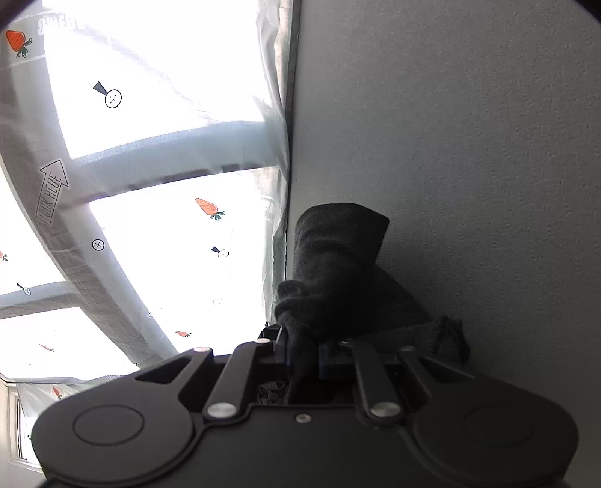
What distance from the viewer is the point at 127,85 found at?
0.865 feet

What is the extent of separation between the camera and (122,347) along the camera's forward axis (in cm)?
72.0

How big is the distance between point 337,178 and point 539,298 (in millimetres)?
228

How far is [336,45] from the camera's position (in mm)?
210

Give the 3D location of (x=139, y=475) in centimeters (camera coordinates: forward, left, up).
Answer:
(3.2, 3.0, -3.8)

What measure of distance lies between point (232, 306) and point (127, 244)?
369mm

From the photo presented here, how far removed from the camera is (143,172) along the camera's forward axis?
0.375 meters

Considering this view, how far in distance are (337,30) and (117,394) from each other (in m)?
0.303

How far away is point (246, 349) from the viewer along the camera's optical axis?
0.092 metres

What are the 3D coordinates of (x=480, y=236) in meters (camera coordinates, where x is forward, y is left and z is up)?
(0.124, -0.090, 0.013)

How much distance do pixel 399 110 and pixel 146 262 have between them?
549 mm

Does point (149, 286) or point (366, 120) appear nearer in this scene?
point (366, 120)

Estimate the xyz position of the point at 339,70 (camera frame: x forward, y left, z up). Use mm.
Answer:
(220, -31, 181)

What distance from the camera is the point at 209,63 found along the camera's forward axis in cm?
29.6

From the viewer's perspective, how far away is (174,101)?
0.314 m

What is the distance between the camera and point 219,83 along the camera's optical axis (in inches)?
12.71

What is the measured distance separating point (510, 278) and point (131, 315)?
30.50 inches

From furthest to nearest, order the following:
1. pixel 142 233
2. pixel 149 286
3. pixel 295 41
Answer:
pixel 149 286, pixel 142 233, pixel 295 41

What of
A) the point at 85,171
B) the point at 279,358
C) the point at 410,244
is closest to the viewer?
the point at 279,358

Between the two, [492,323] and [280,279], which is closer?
[492,323]

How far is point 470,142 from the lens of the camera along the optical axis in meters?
0.115

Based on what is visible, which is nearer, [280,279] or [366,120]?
[366,120]

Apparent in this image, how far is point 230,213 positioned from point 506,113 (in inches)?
19.23
